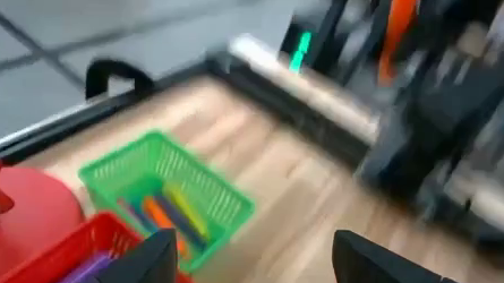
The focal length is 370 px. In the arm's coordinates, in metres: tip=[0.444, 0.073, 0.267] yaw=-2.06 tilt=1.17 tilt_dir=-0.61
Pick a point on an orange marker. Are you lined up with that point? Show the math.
Orange marker: at (153, 209)
Spot straight below the gripper: below the picture
Error right in the picture ~ -0.033 m
Error up in the picture ~ 0.208 m
Picture right, in the arm's axes = (cos(yaw), sin(yaw)) = (cos(-2.06), sin(-2.06)) = (-0.470, -0.883)
Picture up, in the arm's axes = (-sin(yaw), cos(yaw)) = (0.883, -0.470)
Move = error right * picture right + error up * picture up = -0.033 * (-0.470, -0.883) + 0.208 * (0.883, -0.470) = (0.199, -0.069) m
New position = tip + move = (0.444, 0.073) + (0.199, -0.069) = (0.643, 0.004) m
Distance to move = sqrt(0.199**2 + (-0.069)**2) = 0.211 m
Lined up (within 0.02 m)? 0.211 >= 0.02, so no
